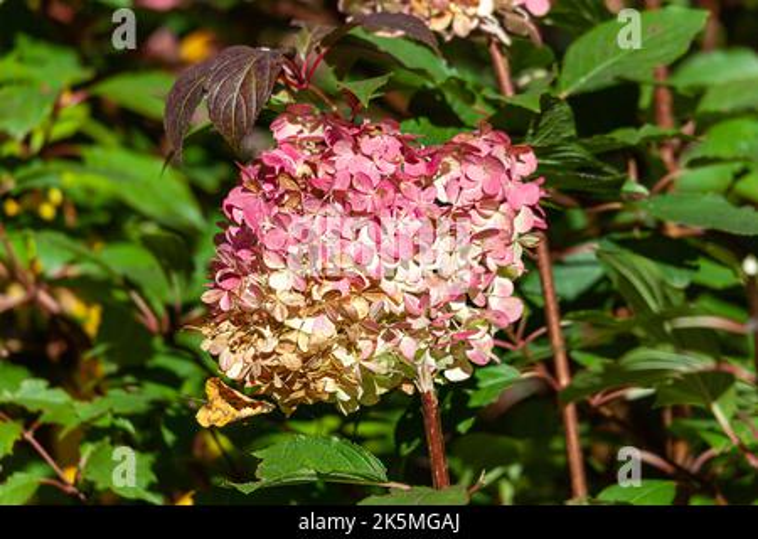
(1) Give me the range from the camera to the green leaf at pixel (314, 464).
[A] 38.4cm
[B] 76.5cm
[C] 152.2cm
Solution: B
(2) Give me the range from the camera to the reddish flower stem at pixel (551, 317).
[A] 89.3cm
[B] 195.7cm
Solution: A
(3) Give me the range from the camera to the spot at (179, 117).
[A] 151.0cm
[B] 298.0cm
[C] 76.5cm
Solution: C
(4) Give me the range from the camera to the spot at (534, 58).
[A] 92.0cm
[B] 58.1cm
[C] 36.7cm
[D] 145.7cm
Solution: A
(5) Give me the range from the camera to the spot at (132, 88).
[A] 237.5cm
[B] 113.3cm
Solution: B
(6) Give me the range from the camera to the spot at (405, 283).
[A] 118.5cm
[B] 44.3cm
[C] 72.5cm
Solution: C
